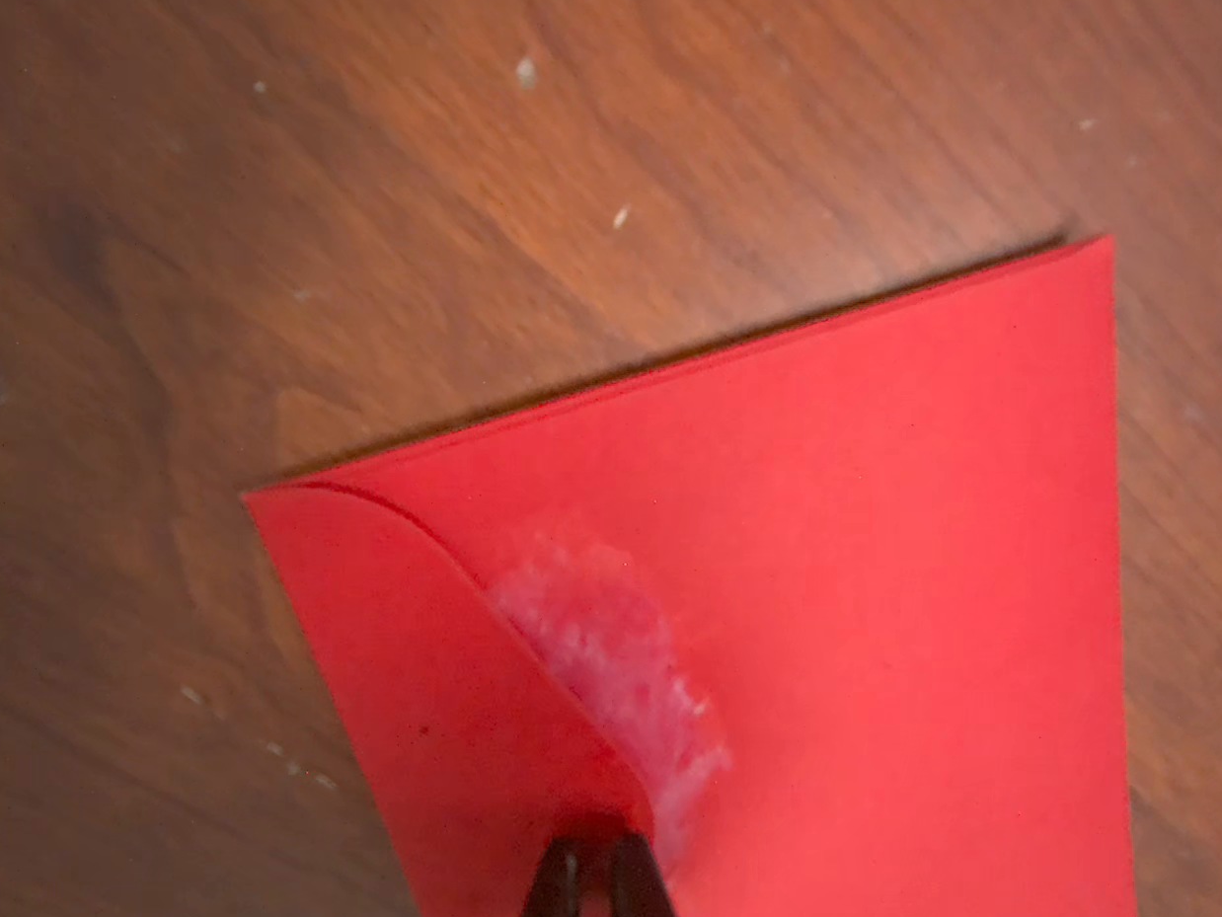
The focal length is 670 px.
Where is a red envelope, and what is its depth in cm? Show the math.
Location: (796, 638)
Edges: (385, 820), (1119, 597)
Size in the image = √((1119 − 385)² + (820 − 597)²) = 767 px
Actual size ≈ 10.9 cm
Distance = focal length × actual size ÷ size in the image = 670 × 10.9 ÷ 767 = 9.5 cm
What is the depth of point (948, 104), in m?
0.082
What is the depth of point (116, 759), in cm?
8.8
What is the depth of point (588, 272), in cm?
8.1
